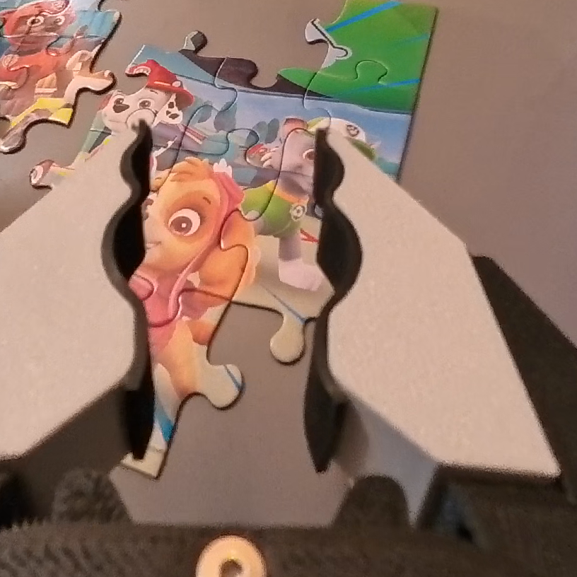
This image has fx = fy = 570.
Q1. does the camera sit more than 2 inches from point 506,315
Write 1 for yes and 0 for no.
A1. 1

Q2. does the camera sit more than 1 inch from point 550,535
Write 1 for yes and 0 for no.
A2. 1

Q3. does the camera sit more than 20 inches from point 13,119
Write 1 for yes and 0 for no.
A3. 0

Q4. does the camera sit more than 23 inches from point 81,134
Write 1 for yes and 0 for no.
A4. 0

